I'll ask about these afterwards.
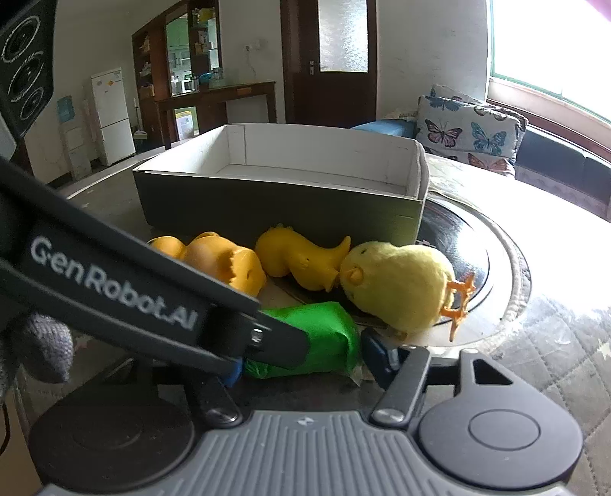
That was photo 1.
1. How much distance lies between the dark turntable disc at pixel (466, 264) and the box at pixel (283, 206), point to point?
0.173 m
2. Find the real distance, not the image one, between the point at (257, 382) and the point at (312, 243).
0.115 m
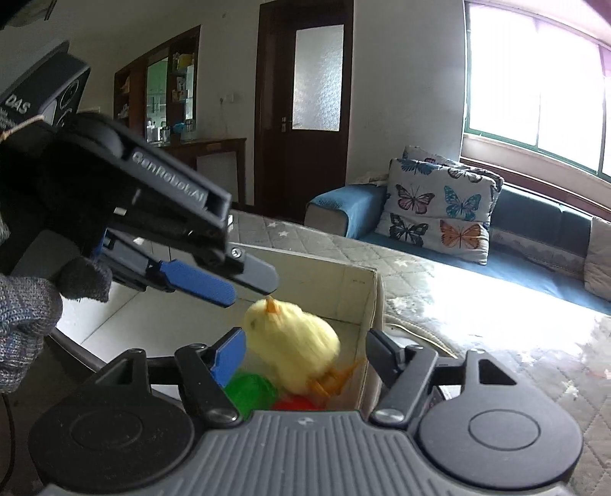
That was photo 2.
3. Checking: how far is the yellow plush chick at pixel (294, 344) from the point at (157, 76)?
4.378 m
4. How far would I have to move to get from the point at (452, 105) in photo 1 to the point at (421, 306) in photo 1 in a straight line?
1.564 m
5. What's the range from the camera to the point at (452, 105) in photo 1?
1.217 m
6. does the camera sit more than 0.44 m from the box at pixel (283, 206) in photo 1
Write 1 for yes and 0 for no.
0
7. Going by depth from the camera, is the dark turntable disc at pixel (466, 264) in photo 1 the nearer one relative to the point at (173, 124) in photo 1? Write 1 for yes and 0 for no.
1
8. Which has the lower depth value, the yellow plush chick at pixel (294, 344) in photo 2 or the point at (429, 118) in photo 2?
the yellow plush chick at pixel (294, 344) in photo 2
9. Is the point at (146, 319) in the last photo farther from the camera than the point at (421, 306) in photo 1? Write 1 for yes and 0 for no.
1
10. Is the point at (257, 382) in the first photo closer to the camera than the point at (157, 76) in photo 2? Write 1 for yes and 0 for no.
1
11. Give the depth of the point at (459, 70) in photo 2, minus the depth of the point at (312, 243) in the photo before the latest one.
1.056 m
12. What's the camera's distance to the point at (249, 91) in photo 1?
2.016 m
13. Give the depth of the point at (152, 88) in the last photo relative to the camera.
3.099 m
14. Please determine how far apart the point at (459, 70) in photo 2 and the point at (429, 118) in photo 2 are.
0.412 m
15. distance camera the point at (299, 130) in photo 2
2.209 m
